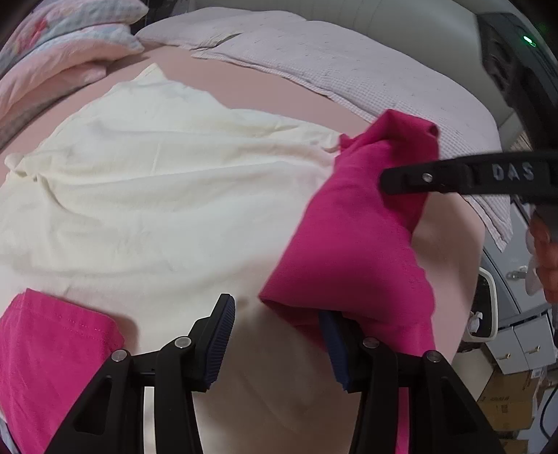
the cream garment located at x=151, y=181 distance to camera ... 16.6 centimetres
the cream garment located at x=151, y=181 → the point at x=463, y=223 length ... 34.1 centimetres
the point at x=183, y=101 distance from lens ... 21.1 centimetres
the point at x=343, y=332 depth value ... 8.3 centimetres
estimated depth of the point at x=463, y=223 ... 20.9 centimetres
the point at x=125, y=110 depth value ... 21.7 centimetres
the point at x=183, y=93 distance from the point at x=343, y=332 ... 28.5 centimetres
